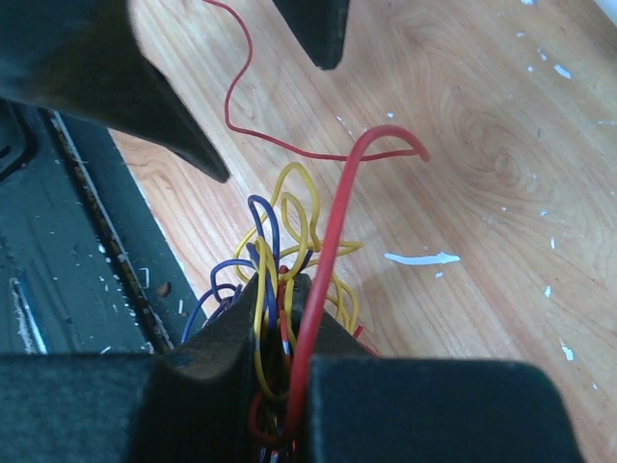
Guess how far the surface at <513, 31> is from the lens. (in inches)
7.8in
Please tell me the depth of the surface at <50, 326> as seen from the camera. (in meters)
0.250m
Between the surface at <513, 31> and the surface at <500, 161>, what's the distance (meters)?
0.064m
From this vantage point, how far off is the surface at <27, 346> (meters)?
0.249m
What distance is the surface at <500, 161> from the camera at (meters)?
0.193m
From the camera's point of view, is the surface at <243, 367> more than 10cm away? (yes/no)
no
